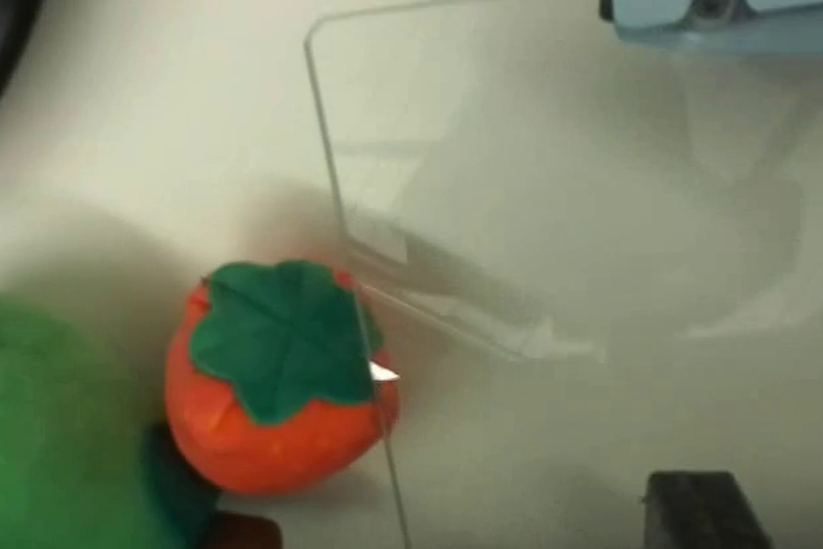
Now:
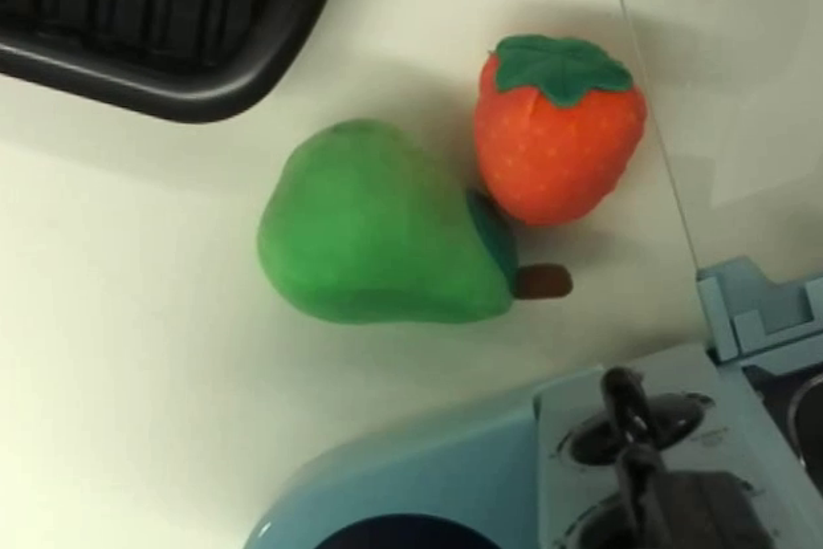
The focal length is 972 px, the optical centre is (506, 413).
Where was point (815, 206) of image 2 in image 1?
[615, 502]
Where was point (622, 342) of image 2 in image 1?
out of view
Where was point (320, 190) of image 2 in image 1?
out of view
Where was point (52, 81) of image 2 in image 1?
out of view
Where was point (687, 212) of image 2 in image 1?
[457, 476]
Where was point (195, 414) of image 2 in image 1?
out of view
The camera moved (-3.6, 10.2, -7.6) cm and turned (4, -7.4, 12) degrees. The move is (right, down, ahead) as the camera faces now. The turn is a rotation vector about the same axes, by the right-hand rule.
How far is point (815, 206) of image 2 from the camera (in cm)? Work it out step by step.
Same point in image 1: (615, 502)
Lens distortion: small
Corrected for the turn = (615, 502) rotated by (-4, 7.4, -12) degrees = (769, 535)
Disparity in y = 535 - 206 = 329 px
Pixels from centre = 535 - 413 = 122 px
Depth = (focal length × move down - pixels from centre × move ahead) / disparity = (972 × 10.2 - 122 × (-7.6)) / 329 = (9914.4 - (-927.2)) / 329 = 10841.6 / 329 = 33.0 cm
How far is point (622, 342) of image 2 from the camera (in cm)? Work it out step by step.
Same point in image 1: out of view, so can't triangulate
Estimated depth ≈ 34.6 cm
